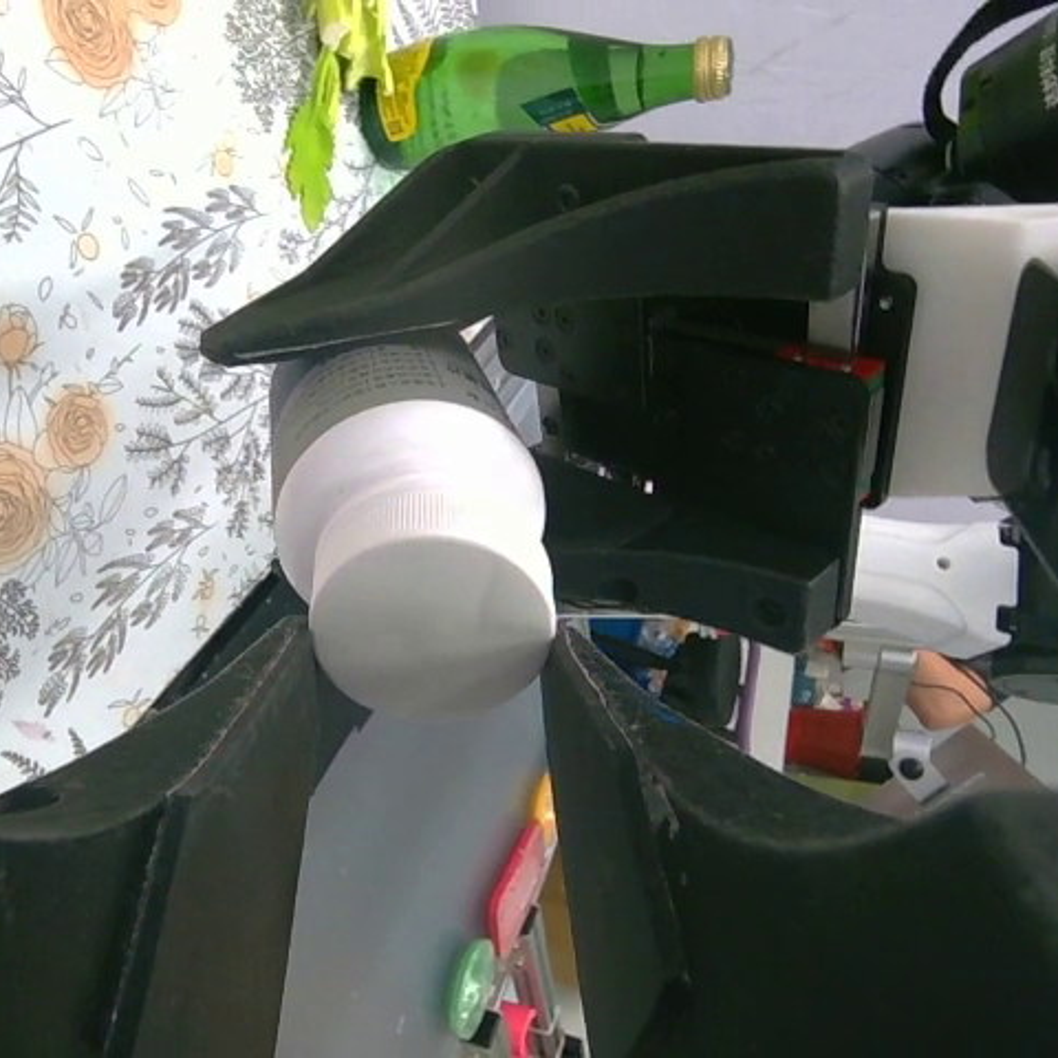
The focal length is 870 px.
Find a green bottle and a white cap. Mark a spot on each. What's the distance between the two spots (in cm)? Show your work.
Green bottle: pixel (497, 78), depth ≈ 43.0 cm
White cap: pixel (435, 585), depth ≈ 13.0 cm
Difference in the image plane ≈ 23.9 cm
Depth difference = 43.0 − 13.0 = 30.0 cm
Total distance = √(difference in the image plane² + depth difference²) = √(23.9² + 30.0²) = 38.4 cm
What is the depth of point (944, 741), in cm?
89.5
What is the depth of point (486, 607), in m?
0.13
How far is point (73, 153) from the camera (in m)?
0.29
